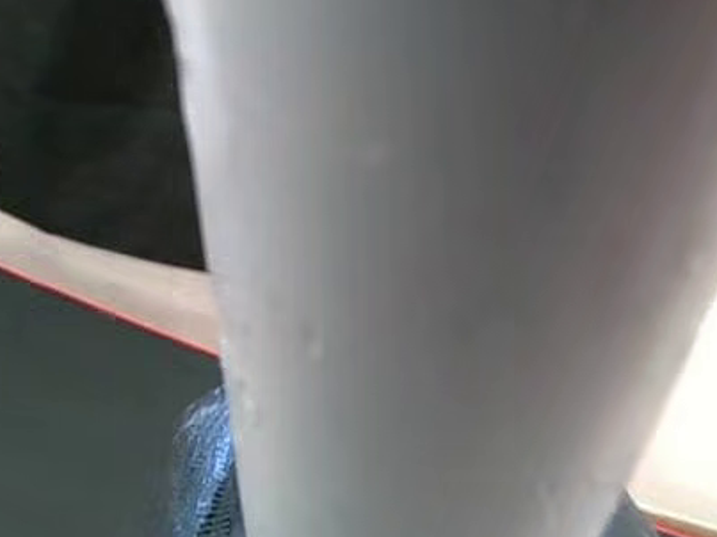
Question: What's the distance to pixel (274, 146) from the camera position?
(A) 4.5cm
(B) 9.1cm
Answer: A

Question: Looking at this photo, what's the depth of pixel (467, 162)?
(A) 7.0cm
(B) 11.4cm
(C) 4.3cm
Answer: C

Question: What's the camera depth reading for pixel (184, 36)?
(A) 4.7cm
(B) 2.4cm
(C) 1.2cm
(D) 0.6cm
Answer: A

